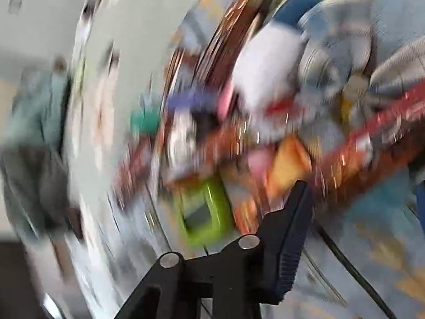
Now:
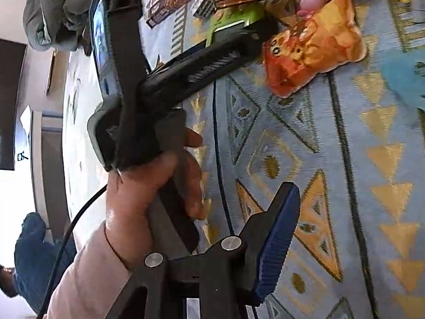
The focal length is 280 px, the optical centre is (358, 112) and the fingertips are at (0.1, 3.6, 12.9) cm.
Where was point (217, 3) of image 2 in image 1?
[170, 187]
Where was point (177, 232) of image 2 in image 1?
out of view
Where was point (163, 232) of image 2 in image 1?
out of view
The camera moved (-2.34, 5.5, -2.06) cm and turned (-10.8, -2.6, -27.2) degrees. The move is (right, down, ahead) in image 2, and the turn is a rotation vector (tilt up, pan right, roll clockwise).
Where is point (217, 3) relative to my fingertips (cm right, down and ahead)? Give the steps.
In image 1: (170, 187)
Lens distortion: too large to triangulate
Estimated depth ≈ 21.9 cm
Right of the camera ≈ -12.9 cm
Down from the camera ≈ -10.0 cm
From the fingertips = (right, down, depth) - fingertips = (-12.9, -10.0, 21.9) - (0.1, 3.6, 12.9) = (-13.0, -13.6, 9.0) cm
If I closed now, would that point be between the fingertips? no
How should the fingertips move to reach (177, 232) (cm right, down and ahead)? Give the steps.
In image 1: out of view, so can't triangulate
Estimated depth ≈ 16.1 cm
Right of the camera ≈ -13.4 cm
Down from the camera ≈ 8.9 cm
From the fingertips = (right, down, depth) - fingertips = (-13.4, 8.9, 16.1) - (0.1, 3.6, 12.9) = (-13.5, 5.3, 3.2) cm
If I closed now, would that point be between the fingertips? no
